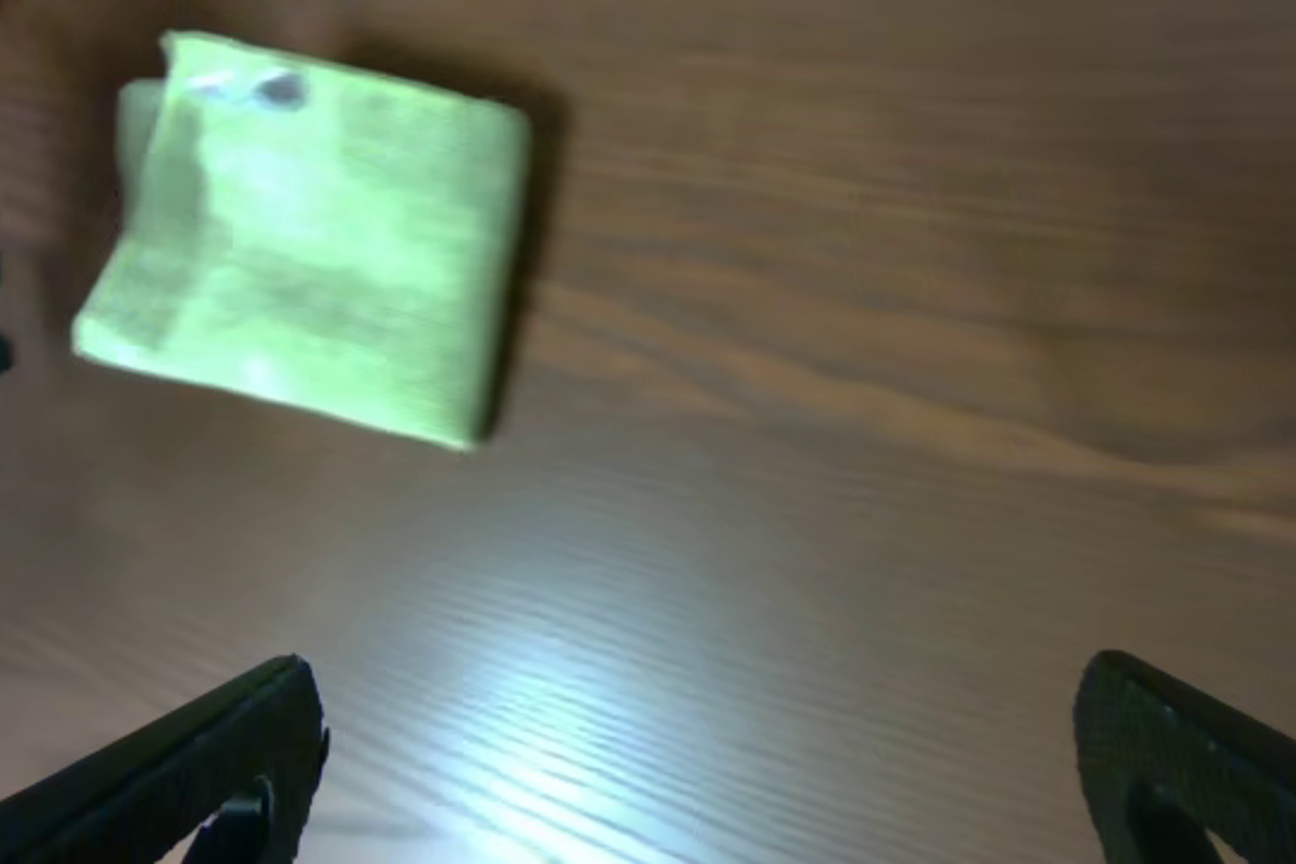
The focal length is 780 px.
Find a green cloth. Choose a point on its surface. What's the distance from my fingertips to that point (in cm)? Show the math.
Where the fingertips would meet: pixel (684, 714), depth ≈ 9.5 cm
Green cloth: pixel (301, 286), depth ≈ 27.7 cm
Ahead = object depth - fingertip depth = 27.7 - 9.5 = 18.2 cm
Right of the fingertips ≈ -13.8 cm
Down from the fingertips ≈ -8.6 cm
Distance = √(ahead² + right² + down²) = √(18.2² + (-13.8)² + (-8.6)²) = 24.4 cm
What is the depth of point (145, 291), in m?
0.28
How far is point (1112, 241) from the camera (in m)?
0.24
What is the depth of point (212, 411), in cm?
33.1
